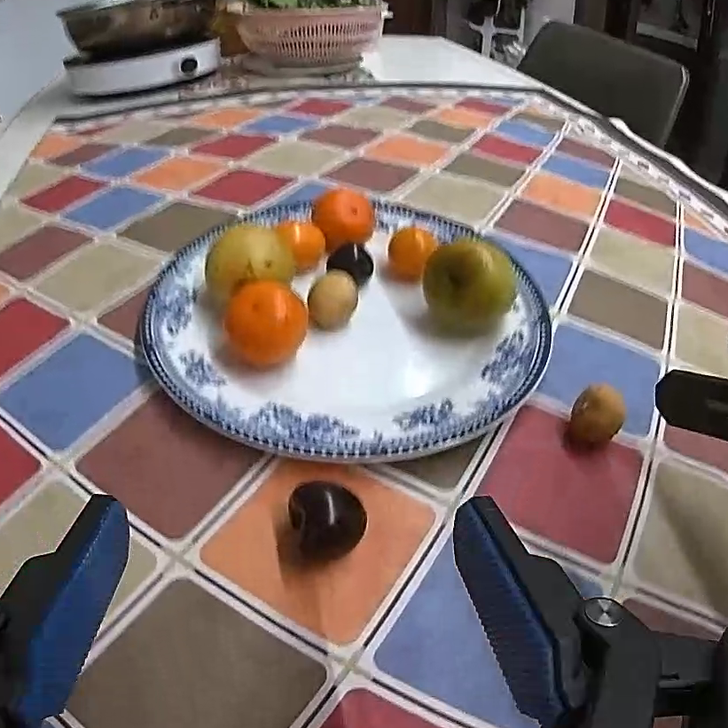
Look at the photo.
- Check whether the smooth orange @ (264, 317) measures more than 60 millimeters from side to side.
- nope
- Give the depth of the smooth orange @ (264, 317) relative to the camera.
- The distance from the camera to the smooth orange @ (264, 317) is 244 millimeters.
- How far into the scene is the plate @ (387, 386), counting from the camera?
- From the lens, the plate @ (387, 386) is about 250 millimeters away.
